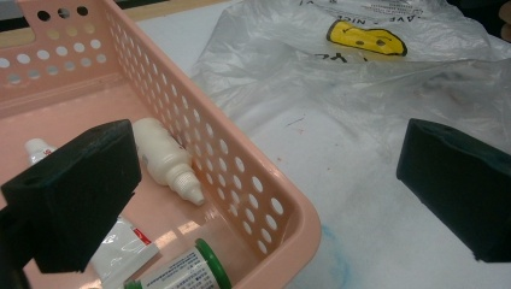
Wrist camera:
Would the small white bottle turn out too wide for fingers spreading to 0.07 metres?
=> no
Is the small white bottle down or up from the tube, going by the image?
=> up
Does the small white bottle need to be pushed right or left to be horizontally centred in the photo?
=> right
